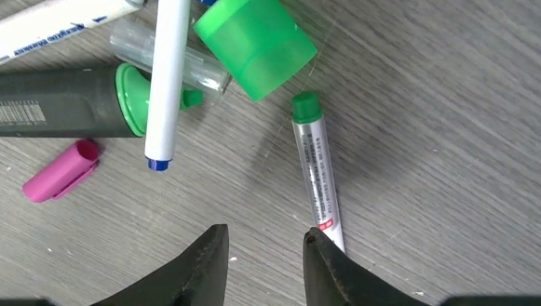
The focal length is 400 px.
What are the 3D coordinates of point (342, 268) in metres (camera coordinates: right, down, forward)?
(0.018, 0.029, 0.098)

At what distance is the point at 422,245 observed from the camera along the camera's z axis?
0.17m

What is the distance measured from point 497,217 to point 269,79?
10.3 centimetres

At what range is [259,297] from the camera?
200 millimetres

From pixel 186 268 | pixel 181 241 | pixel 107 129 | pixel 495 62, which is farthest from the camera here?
pixel 181 241

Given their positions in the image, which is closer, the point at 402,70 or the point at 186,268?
the point at 186,268

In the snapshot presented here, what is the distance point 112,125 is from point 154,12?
0.04 meters

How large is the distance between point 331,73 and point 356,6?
2.2 centimetres

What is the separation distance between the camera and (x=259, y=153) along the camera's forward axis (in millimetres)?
158

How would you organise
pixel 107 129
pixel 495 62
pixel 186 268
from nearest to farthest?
pixel 186 268 → pixel 495 62 → pixel 107 129

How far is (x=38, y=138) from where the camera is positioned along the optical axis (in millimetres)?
175

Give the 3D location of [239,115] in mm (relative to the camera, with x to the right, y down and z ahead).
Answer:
(-11, -14, 152)

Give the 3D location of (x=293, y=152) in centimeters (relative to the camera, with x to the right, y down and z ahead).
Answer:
(0.9, 0.0, 15.5)

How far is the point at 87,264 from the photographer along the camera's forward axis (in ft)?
0.70

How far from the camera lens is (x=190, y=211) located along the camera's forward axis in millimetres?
180

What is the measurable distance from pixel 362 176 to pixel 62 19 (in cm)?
11.8

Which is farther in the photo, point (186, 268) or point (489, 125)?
point (489, 125)

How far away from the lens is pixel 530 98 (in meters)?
0.13

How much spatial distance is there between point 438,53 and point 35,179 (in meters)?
0.17

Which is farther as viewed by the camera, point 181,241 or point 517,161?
point 181,241

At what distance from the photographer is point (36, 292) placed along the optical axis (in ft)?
0.77

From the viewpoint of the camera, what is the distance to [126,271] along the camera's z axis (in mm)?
209

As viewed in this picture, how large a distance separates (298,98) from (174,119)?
0.04 meters
